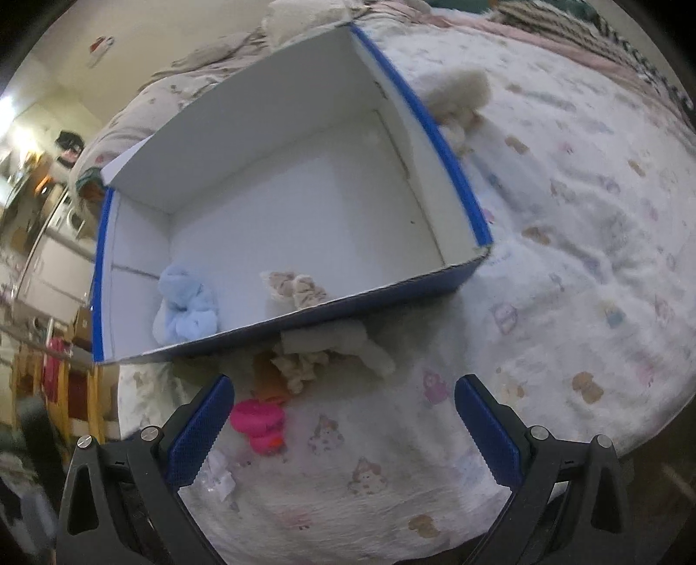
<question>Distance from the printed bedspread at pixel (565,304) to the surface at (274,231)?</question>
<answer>Just about 275 mm.</answer>
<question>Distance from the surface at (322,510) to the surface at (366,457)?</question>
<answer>Just about 61 mm.</answer>
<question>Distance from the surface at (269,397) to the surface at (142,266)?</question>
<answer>Just about 237 mm.</answer>
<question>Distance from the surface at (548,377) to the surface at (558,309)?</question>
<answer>Just about 53 mm.</answer>
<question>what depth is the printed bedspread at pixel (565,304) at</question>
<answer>The depth is 156 mm.</answer>
